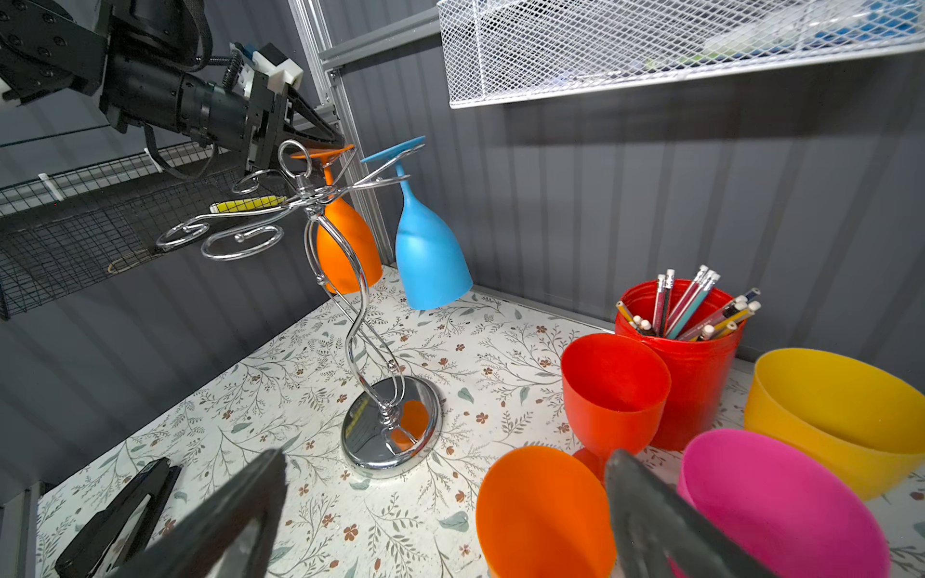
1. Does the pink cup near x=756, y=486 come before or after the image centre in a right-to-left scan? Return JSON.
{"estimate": "before"}
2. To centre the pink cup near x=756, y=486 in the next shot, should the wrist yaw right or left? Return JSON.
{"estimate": "right"}
